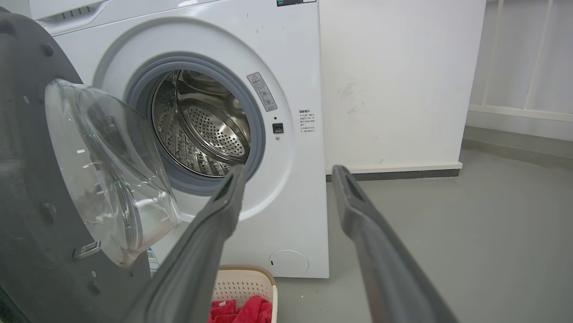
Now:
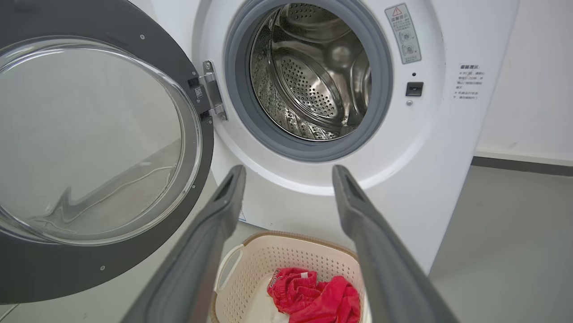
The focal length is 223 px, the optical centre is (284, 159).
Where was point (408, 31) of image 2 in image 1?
[264, 90]
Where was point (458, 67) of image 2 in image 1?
[298, 112]
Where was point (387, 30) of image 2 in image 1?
[251, 89]
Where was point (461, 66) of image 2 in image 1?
[299, 111]
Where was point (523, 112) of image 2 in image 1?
[381, 137]
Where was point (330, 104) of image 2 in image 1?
[238, 144]
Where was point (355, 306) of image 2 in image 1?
[268, 317]
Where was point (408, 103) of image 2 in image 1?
[276, 138]
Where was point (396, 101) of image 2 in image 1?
[269, 137]
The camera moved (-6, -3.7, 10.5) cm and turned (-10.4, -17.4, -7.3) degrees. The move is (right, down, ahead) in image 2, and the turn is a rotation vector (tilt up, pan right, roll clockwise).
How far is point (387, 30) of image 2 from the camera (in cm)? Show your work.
Match in image 1: (251, 89)
Lens distortion: small
Without the rotation = (251, 89) rotated by (10.4, 17.4, 7.3) degrees = (332, 41)
Disparity in x = 332 - 387 = -55 px
Pixels from centre = 332 - 284 = 48 px
Depth = (focal length * move right - pixels from centre * move ahead) / disparity = (223 * (-6) - 48 * 10.5) / (-55) = (-1338 - 504) / (-55) = -1842 / (-55) = 33.5 cm
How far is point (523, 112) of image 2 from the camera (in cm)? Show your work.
Match in image 1: (381, 137)
Lens distortion: too large to triangulate
Depth ≈ 73.4 cm
